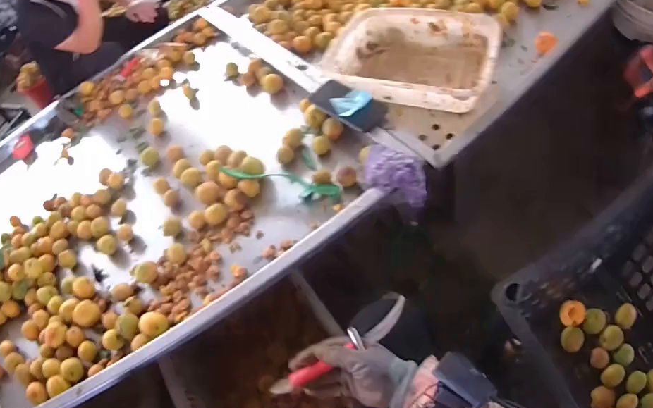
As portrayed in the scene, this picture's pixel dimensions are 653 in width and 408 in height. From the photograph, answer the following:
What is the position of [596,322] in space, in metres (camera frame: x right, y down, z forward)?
(0.466, 0.221, 0.626)

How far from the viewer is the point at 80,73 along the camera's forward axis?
4.867ft

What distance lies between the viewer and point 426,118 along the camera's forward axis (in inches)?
35.94

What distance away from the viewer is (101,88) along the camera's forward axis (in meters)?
1.252

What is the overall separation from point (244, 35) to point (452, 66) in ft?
2.082

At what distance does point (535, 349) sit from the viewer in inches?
17.18

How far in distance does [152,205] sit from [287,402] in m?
0.527

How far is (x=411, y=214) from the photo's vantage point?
49.35 inches

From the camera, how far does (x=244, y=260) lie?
0.779 metres

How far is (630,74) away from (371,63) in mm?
703

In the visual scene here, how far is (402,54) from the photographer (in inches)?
41.56

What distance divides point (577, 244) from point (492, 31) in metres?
0.622

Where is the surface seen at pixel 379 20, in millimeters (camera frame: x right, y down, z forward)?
(147, -468, 1046)

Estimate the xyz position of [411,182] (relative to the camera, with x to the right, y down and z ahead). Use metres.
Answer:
(0.143, -0.034, 0.725)

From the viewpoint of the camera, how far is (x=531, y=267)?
0.479 m

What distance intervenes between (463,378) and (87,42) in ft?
4.913

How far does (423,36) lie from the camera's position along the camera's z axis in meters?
1.040
